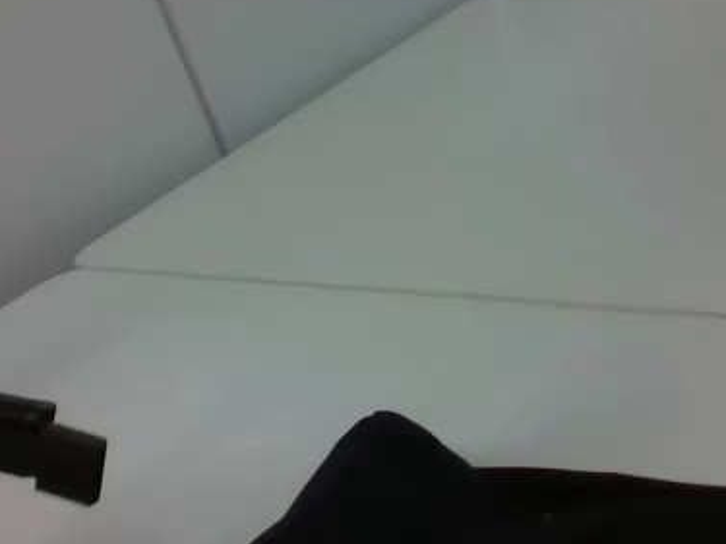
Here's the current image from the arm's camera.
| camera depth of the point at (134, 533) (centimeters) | 50.2 |
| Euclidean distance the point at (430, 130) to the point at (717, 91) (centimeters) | 21.9 |
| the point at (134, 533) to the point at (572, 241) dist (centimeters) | 26.2 |
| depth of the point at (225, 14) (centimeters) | 103.4 |
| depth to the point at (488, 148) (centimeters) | 78.2 |
